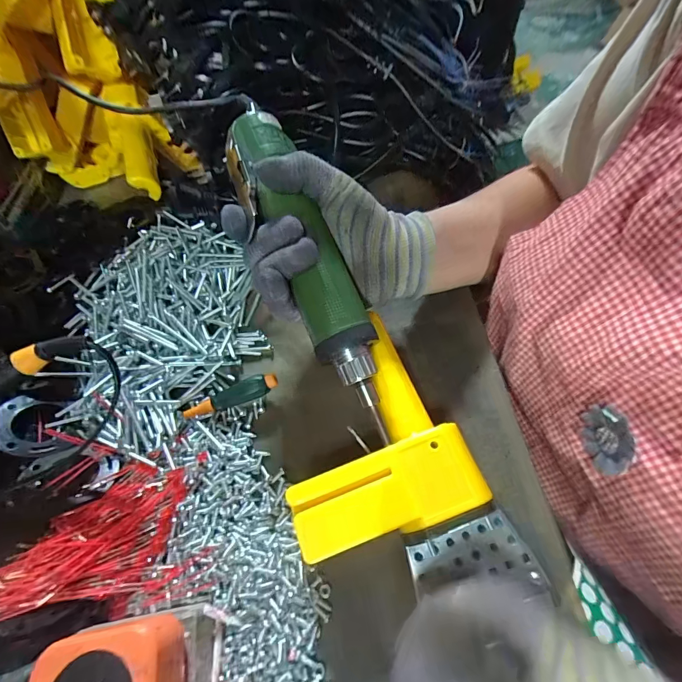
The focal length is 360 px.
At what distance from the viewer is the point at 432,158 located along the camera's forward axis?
1.361ft

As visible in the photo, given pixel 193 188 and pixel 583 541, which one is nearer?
pixel 583 541

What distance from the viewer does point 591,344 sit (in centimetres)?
20.6

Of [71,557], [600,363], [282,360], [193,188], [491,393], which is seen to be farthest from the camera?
[193,188]

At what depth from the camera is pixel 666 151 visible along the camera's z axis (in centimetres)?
17.7

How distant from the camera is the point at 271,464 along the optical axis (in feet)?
0.878

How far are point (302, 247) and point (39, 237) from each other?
1.145ft

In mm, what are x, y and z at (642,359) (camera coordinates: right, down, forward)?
(146, 9, 176)

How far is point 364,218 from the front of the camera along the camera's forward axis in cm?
23.8

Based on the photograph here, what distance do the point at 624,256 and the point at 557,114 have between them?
0.158 m

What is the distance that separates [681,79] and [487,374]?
19.1 cm

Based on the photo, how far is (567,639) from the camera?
147mm

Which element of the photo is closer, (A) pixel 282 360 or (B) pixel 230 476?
(B) pixel 230 476

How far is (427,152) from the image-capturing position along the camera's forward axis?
0.408 m

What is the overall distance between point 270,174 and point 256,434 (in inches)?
7.29

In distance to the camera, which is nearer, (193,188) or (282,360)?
(282,360)

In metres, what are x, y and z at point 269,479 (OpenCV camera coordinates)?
(-0.051, 0.099, 0.258)

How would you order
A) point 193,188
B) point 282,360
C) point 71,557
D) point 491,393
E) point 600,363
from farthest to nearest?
point 193,188 → point 282,360 → point 491,393 → point 71,557 → point 600,363

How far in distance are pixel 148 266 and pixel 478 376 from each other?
308 millimetres

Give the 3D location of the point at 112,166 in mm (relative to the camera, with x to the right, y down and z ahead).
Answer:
(-275, -209, 437)

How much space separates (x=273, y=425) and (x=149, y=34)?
35.9cm

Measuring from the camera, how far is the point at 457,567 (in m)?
0.202

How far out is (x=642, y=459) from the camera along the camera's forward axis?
18.5 cm
